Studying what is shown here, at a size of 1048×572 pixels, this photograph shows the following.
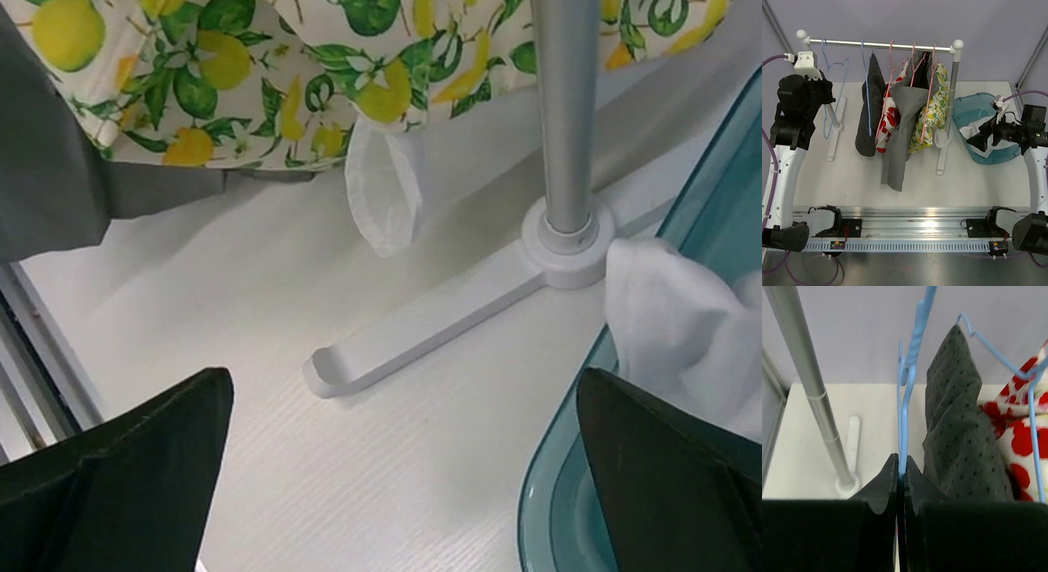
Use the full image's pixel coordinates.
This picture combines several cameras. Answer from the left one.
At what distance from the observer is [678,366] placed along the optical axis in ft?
0.915

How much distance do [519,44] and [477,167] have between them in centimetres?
7.2

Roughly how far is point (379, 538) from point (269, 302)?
176 millimetres

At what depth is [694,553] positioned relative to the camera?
87mm

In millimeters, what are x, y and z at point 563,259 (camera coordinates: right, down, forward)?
(111, -16, 366)

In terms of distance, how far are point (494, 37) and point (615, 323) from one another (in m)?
0.137

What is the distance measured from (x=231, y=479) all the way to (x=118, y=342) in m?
0.140

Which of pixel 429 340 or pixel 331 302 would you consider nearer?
pixel 429 340

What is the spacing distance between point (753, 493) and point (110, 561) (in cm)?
9.0

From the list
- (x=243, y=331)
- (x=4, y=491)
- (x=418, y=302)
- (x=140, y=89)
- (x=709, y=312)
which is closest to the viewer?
(x=4, y=491)

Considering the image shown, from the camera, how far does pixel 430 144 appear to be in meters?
0.257

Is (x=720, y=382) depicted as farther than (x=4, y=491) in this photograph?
Yes

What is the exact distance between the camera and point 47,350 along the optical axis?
477 mm

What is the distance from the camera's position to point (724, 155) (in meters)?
0.311

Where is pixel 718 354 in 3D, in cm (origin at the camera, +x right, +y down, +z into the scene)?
(15.0, 3.0, 26.2)

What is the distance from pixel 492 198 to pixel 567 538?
0.227m

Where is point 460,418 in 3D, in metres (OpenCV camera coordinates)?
(0.050, 0.083, 0.379)

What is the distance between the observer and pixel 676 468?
9.3cm

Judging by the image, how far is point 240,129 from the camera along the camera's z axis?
0.265 m

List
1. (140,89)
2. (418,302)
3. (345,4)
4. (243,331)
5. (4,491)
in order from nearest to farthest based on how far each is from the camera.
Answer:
(4,491), (345,4), (140,89), (418,302), (243,331)

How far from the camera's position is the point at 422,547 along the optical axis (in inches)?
14.21

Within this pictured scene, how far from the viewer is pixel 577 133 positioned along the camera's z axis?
0.860ft
